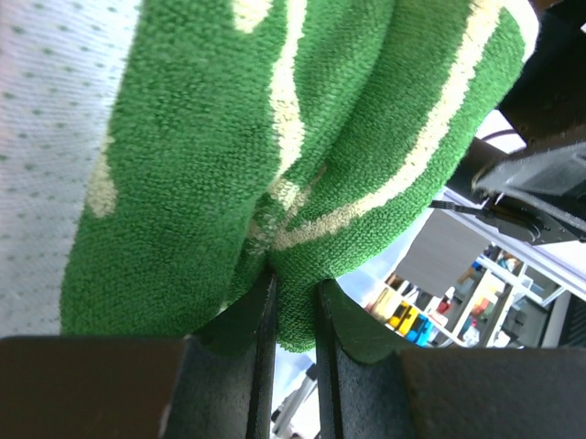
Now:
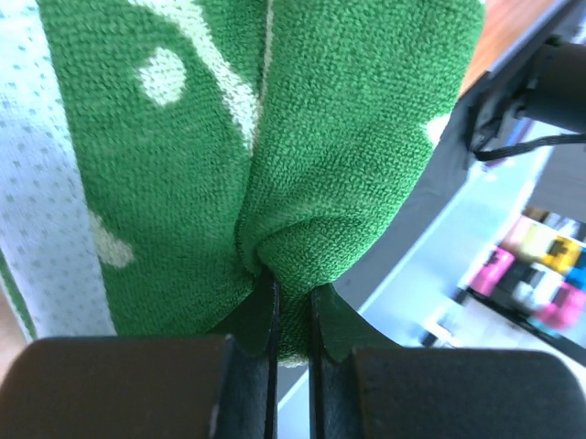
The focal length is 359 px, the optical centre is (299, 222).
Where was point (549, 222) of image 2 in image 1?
[400, 290]
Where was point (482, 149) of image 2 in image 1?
hidden
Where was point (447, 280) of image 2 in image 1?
hidden
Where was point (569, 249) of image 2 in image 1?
[409, 314]
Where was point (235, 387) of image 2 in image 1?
on the gripper
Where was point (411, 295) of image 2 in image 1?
hidden
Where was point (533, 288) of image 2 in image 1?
hidden
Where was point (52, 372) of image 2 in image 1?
on the gripper
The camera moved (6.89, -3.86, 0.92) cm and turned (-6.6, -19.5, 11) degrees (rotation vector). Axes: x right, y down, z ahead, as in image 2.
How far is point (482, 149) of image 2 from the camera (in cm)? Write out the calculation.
Match in image 1: hidden, so can't triangulate
Depth by eye ≈ 30.3 cm
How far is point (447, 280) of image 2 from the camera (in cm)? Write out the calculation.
Match in image 1: hidden, so can't triangulate
Depth by eye ≈ 55.4 cm
